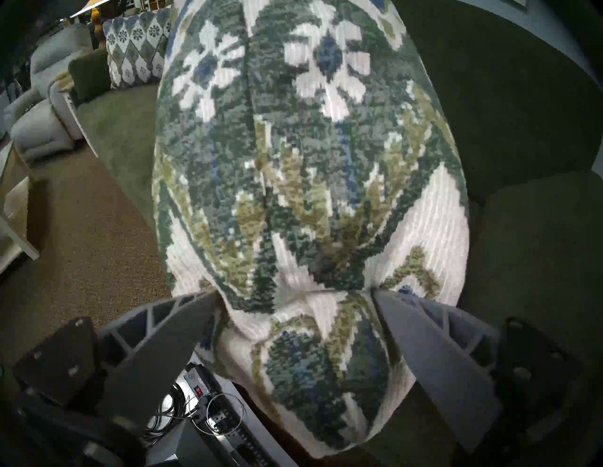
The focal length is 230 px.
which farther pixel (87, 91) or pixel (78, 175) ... Pixel (78, 175)
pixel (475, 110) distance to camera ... 0.44 m
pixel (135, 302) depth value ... 0.90 m
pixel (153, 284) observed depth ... 0.95 m
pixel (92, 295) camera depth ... 0.91 m
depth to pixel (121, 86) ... 0.97 m
